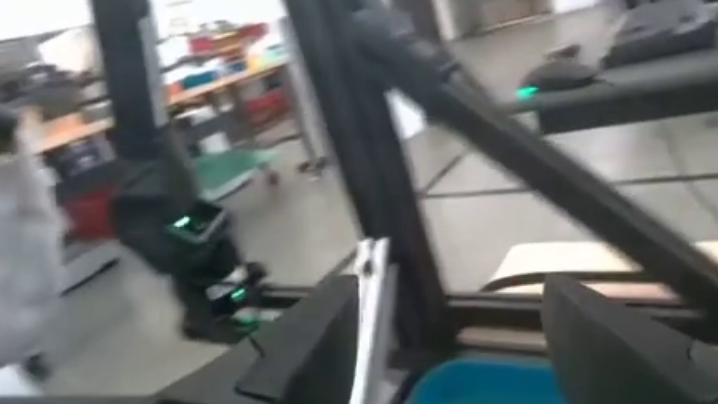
Operator: Checking: how far is pixel column 570, row 64 from my camera right now?
Robot: approximately 71.2 cm
Operator: Pixel column 295, row 182 vs pixel column 146, row 305: how much deeper into the scene is the first?
Robot: approximately 123.9 cm
Operator: Depth to pixel column 699, row 249, please.
Robot: approximately 22.6 cm
Operator: What distance is pixel column 534, row 358 from the camera at?
Robot: approximately 32.3 cm
Operator: Which is nearest the camera out of pixel column 325, row 101 and pixel column 563, row 387?
Robot: pixel column 563, row 387
Operator: What's the length of the vector from pixel column 534, row 358 to pixel column 699, row 249?
Robot: approximately 13.3 cm
